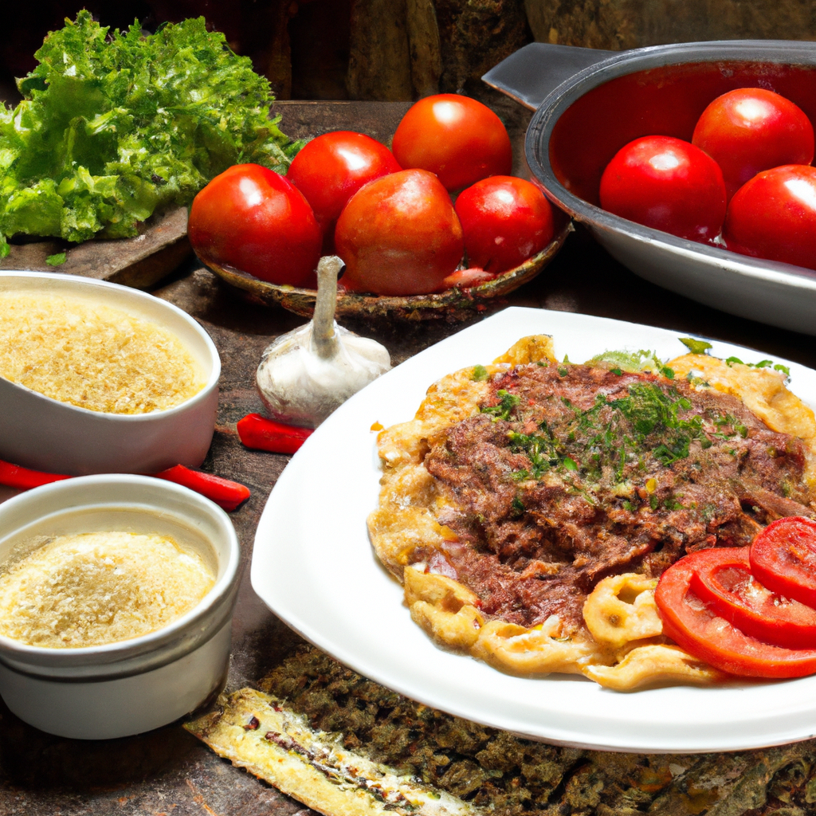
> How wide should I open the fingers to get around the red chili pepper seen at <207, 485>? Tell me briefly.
Somewhere near 11mm.
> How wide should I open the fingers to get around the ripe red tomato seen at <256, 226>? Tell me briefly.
Somewhere near 76mm.
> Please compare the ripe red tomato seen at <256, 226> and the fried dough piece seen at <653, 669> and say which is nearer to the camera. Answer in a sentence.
I'd say the fried dough piece.
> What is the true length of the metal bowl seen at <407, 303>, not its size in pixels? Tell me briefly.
around 182mm
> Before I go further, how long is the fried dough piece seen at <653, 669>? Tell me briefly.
54mm end to end.
